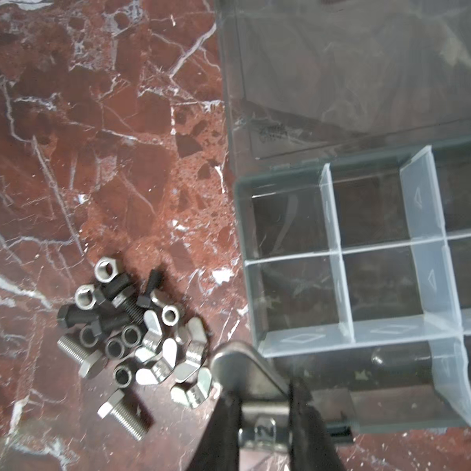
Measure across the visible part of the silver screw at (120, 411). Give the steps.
True span ≈ 4.9 cm
Opposite edges: (107, 400), (145, 434)
Span in pixels = √((145 - 107)² + (434 - 400)²) = 51 px
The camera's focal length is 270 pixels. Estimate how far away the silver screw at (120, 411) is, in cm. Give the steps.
Distance = focal length · true span / span in pixels = 270 · 4.9 / 51 = 25.9 cm
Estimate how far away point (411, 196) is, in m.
0.227
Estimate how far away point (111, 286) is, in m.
0.267
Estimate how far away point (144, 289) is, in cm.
27.7
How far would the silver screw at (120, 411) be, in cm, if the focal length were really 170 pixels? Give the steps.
Distance = focal length · true span / span in pixels = 170 · 4.9 / 51 = 16.3 cm
